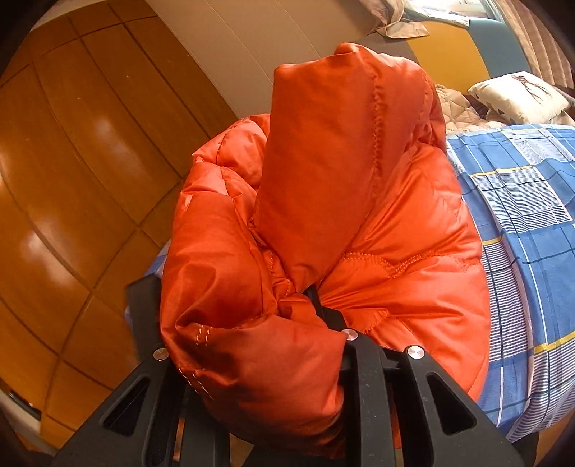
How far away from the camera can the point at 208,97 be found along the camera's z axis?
1.359 metres

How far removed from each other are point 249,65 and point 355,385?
1.775m

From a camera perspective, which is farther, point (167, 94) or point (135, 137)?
point (167, 94)

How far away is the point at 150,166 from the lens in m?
1.011

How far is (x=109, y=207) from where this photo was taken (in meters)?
0.825

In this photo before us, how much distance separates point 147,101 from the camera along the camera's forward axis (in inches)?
37.26

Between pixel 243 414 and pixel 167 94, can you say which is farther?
pixel 167 94

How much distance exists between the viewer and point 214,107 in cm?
140.9

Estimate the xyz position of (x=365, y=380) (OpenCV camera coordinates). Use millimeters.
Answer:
(25, 46, 60)

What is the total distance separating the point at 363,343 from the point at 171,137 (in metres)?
1.441

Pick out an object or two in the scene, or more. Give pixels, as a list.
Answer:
- white pillow (517, 97)
- blue plaid sheet (521, 222)

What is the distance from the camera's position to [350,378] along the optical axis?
0.067m

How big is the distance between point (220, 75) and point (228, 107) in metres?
0.295

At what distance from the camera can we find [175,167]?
114.6 centimetres

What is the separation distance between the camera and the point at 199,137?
4.254 feet

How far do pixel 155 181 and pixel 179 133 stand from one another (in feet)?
1.229

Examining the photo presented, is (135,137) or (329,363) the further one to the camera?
(135,137)

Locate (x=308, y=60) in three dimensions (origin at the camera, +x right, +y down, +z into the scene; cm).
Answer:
(13.1, -117.9, 110.4)
